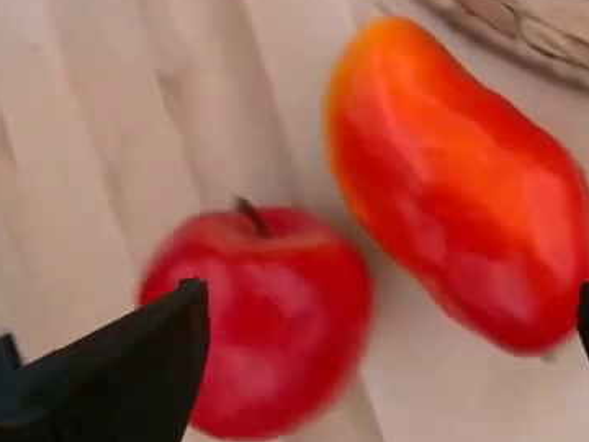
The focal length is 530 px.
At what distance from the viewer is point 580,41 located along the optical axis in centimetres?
16.5

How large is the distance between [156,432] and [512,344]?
0.113m

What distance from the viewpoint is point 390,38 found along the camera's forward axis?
0.541 ft

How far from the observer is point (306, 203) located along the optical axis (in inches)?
8.83

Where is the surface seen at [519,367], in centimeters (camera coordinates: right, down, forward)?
(8.6, 5.6, 19.4)

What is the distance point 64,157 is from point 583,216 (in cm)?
23.2

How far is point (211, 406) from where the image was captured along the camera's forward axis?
162 mm

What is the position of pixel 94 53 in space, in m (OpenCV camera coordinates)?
(-0.093, -0.079, 0.258)

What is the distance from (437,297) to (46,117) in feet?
0.691

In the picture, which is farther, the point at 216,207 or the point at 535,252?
the point at 216,207

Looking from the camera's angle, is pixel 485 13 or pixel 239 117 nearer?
pixel 485 13

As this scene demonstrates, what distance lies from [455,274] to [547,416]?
0.085 meters

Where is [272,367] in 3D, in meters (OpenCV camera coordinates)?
(-0.006, 0.043, 0.160)

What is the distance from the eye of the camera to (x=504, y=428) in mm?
199

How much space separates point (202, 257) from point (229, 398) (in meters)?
0.043

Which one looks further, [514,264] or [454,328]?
[454,328]

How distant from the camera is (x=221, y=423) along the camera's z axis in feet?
0.538

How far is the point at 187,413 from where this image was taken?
0.097 metres

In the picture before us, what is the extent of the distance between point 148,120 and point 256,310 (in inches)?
5.03

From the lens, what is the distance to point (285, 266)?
16.5 centimetres

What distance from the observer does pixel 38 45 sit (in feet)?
0.884
